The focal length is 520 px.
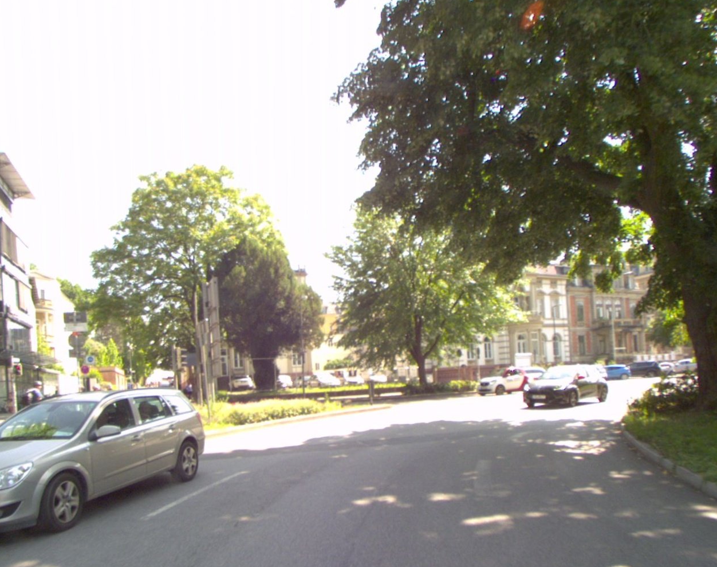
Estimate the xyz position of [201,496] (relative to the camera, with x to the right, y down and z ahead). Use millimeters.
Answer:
(-2296, 3072, 6988)

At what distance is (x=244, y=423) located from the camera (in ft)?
52.9

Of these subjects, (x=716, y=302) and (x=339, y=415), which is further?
(x=339, y=415)

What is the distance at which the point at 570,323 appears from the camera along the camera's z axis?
64016 mm

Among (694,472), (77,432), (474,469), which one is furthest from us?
(474,469)

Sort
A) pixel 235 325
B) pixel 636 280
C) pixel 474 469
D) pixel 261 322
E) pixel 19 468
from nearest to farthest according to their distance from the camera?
pixel 19 468, pixel 474 469, pixel 261 322, pixel 235 325, pixel 636 280

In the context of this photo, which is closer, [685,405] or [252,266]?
[685,405]

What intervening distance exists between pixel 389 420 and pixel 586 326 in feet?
179

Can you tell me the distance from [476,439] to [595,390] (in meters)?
9.56

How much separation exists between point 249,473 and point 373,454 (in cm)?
285

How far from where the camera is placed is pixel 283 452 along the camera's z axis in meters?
11.3

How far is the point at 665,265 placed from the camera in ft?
40.5

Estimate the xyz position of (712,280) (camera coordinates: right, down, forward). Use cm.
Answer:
(691, 6, 1118)

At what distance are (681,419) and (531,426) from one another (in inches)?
149

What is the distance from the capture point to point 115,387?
73403 mm

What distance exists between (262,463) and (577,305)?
62.3 meters

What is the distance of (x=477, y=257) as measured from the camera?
18.0 metres

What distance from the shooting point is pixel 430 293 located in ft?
110

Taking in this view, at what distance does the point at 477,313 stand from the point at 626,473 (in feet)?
79.3

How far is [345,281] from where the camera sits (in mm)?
35562

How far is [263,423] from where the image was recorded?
1675cm

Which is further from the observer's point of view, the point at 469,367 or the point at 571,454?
the point at 469,367

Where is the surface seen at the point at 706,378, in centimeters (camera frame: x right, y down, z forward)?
(738, 210, 1171)
